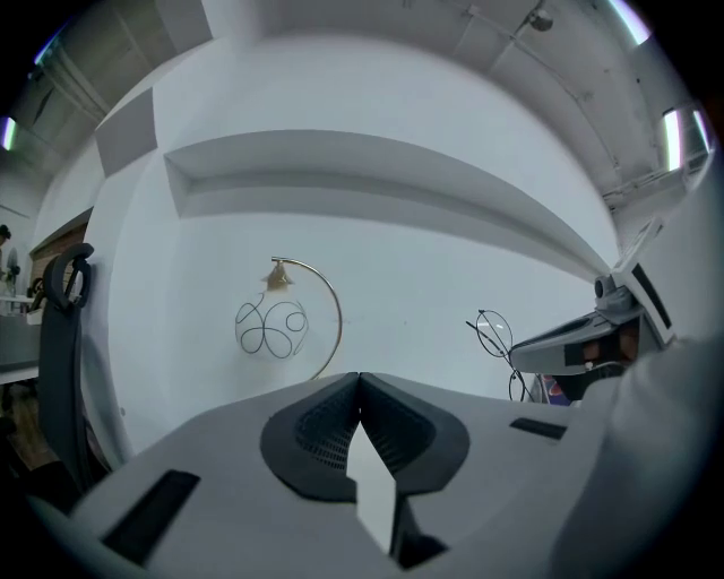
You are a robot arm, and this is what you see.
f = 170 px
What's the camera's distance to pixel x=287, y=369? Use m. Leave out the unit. 0.399
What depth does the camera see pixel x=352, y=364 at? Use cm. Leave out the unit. 42.6
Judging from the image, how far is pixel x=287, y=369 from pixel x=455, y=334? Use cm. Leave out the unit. 49.2
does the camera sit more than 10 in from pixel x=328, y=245 yep
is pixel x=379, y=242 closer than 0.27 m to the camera nope
